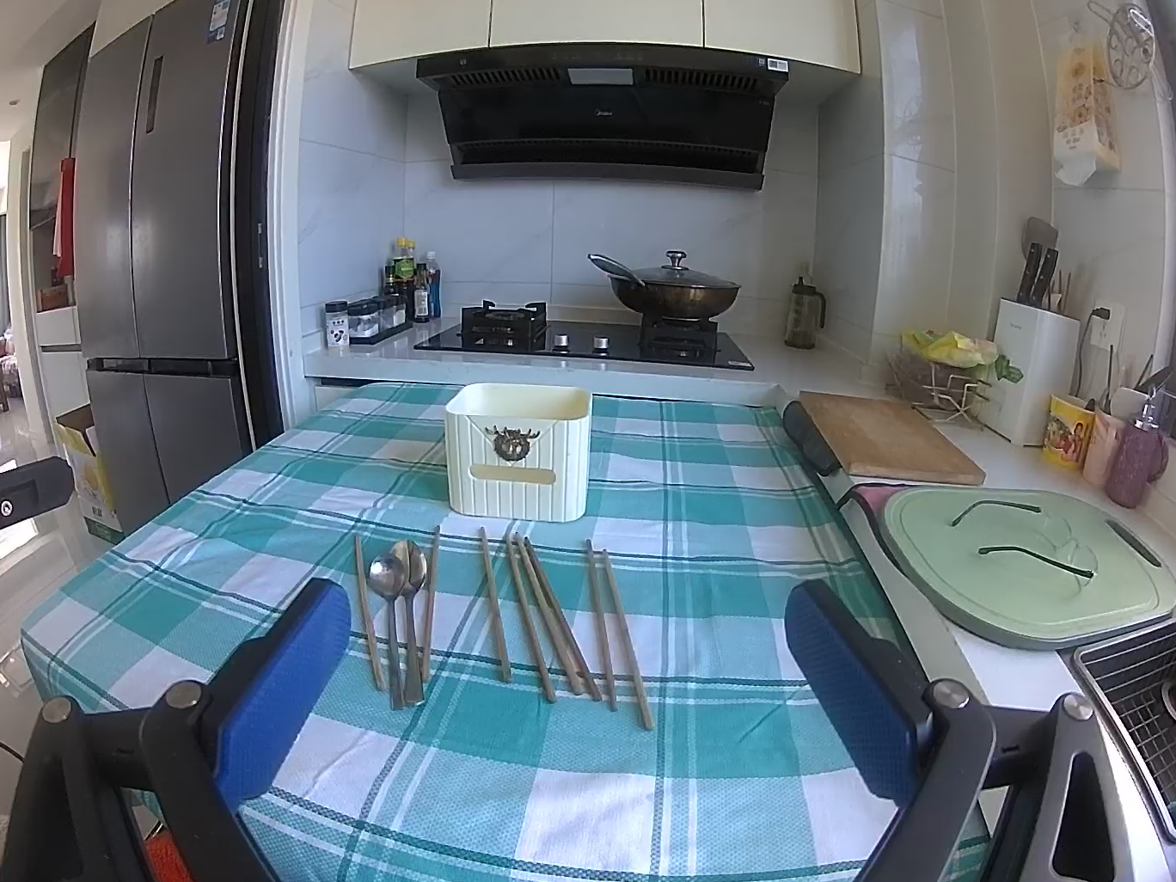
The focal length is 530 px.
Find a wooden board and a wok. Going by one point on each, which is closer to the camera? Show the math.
Wooden board: at (872, 437), depth ≈ 65.1 cm
Wok: at (671, 289), depth ≈ 111.2 cm
Comparison: 65.1 < 111.2
Answer: wooden board
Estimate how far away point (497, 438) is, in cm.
56.8
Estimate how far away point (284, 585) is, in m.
0.453
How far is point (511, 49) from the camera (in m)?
1.003
